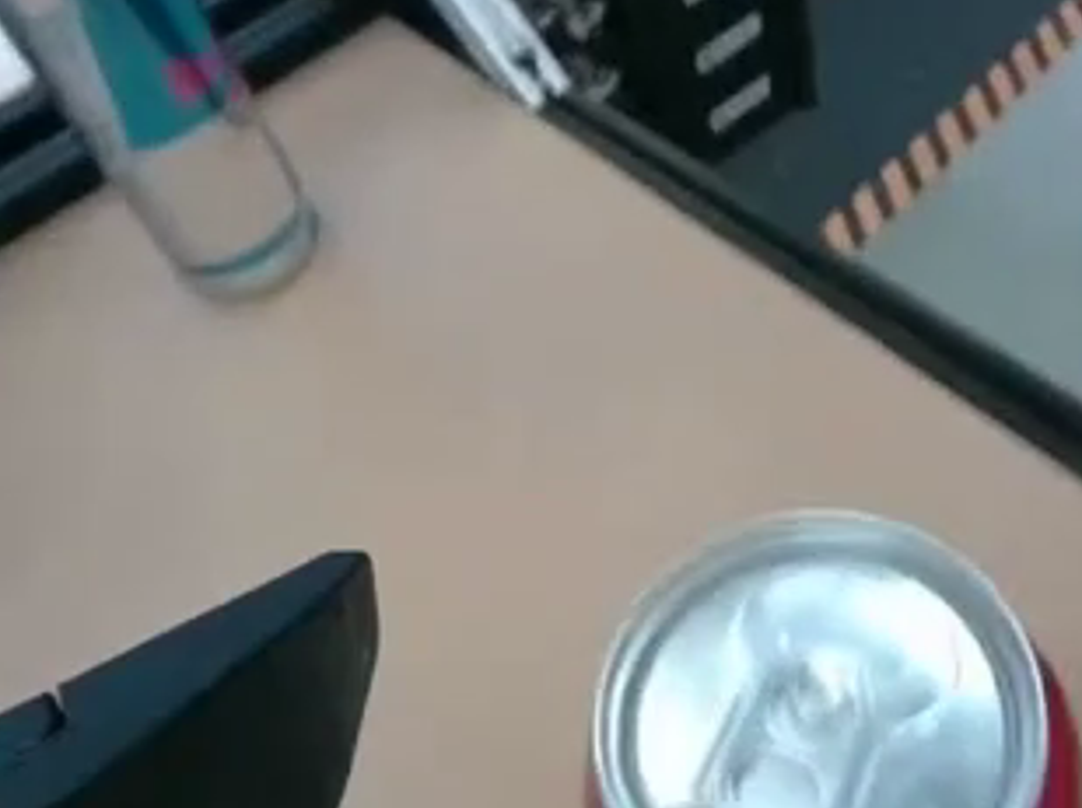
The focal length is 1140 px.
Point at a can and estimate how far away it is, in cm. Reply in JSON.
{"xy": [835, 757], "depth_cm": 12.9}
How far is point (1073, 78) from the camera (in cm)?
124.2
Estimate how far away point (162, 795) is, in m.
0.070
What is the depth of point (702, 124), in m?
0.638
